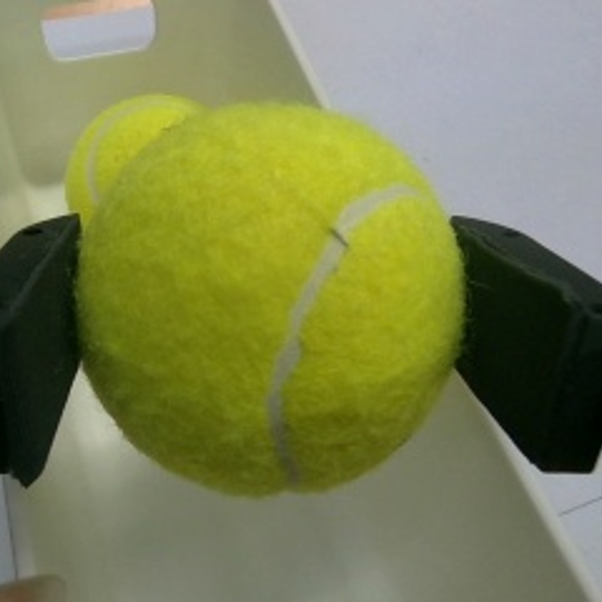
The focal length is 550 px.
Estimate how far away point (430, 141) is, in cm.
27.2
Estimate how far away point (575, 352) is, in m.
0.07
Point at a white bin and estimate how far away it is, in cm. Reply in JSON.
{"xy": [397, 528], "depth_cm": 15.9}
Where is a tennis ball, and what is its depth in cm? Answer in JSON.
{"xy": [272, 297], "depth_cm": 6.3}
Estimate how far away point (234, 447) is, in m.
0.07
